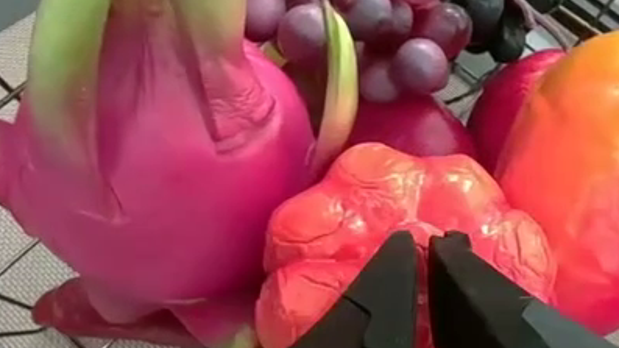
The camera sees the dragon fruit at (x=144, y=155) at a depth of 0.122m.
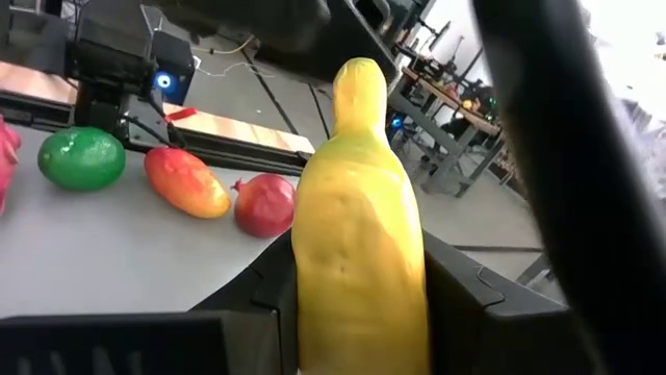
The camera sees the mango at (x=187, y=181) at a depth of 0.387m.
